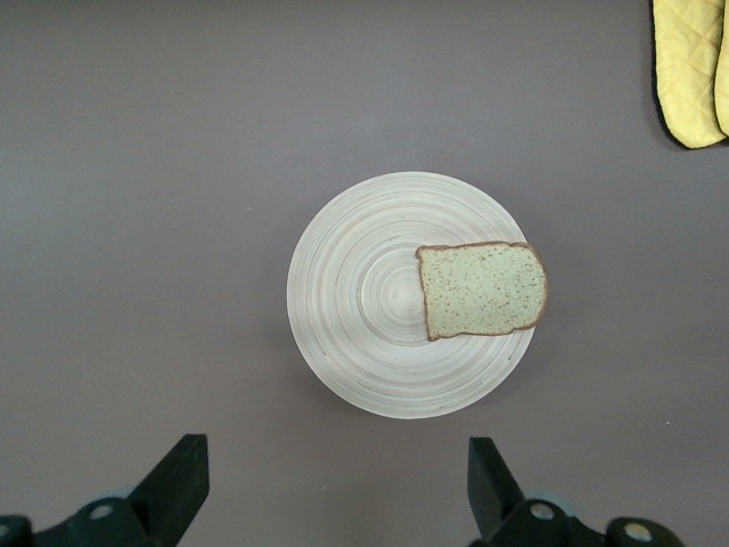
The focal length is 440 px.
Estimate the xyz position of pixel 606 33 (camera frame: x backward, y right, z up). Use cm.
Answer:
(-50.6, 27.6, 28.4)

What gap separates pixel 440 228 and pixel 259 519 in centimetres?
46.6

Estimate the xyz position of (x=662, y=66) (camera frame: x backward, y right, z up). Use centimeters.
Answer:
(-49.5, 33.3, 24.0)

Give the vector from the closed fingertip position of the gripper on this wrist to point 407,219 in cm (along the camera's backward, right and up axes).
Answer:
(-36.4, 5.7, 13.3)

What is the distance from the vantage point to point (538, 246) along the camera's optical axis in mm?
545

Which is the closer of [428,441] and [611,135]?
[611,135]

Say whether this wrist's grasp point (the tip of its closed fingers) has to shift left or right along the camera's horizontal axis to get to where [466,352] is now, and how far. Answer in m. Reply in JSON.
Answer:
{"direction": "right", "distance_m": 0.131}

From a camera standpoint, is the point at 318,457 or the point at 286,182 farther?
the point at 318,457

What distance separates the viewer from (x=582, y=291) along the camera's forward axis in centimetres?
54.7

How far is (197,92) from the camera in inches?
21.19

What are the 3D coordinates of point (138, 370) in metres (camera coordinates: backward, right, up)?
(-0.589, -0.308, -0.124)

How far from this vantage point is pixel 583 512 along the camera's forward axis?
22.92 inches

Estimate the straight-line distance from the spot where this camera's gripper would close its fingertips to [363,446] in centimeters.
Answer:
45.6

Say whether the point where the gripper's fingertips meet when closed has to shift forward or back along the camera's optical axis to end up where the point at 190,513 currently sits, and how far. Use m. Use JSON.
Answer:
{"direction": "back", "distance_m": 0.027}

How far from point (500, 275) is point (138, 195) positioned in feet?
1.50

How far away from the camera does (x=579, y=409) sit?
566mm

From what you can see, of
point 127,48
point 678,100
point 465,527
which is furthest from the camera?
point 465,527

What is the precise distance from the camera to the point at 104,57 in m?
0.54

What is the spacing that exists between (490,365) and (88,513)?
1.590ft

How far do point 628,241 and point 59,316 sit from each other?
0.74m

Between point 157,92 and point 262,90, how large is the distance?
0.13 m

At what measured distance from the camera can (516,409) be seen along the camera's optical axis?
573 mm

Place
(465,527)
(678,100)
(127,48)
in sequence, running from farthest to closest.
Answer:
(465,527) > (127,48) > (678,100)

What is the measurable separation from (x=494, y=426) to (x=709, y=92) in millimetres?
465

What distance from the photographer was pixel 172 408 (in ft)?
1.95

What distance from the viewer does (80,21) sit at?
0.53m
